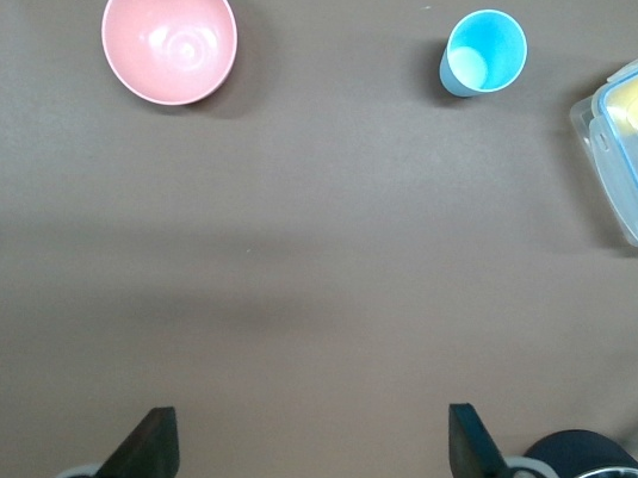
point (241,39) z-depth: 517 millimetres
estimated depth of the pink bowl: 508 millimetres
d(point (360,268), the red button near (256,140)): no red button in view
